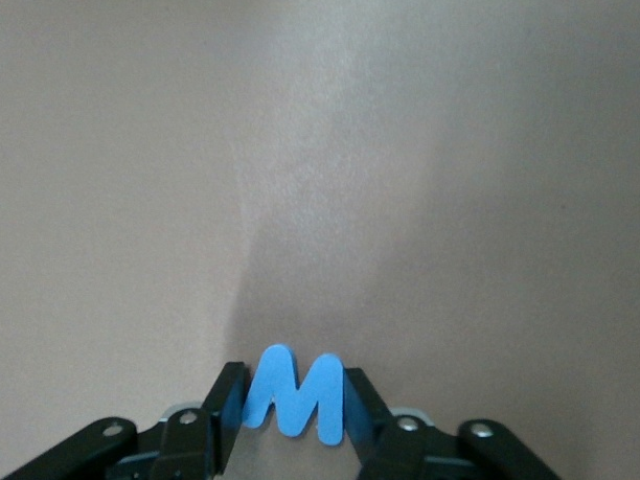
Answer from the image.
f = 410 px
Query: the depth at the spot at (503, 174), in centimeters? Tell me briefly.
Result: About 16.0 centimetres from the camera.
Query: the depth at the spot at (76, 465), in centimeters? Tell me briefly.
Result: About 9.3 centimetres from the camera.
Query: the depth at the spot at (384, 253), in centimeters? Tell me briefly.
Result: About 16.0 centimetres from the camera.
